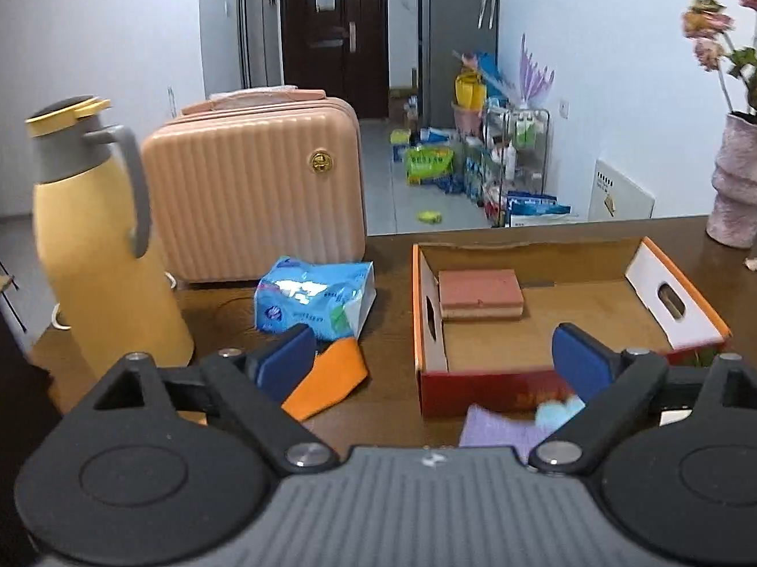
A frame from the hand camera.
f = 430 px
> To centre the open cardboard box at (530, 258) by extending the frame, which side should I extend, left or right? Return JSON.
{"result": "right"}
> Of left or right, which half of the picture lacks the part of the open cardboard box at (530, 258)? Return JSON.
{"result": "left"}
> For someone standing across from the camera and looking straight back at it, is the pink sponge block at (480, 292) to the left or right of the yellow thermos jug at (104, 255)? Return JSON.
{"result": "left"}
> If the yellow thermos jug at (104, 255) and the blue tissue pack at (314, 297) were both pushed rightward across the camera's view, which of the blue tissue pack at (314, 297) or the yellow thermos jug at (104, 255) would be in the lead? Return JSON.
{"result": "the blue tissue pack"}
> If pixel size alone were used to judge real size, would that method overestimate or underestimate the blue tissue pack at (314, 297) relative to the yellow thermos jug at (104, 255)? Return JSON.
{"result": "underestimate"}
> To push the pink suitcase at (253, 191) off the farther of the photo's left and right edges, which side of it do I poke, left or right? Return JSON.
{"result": "left"}
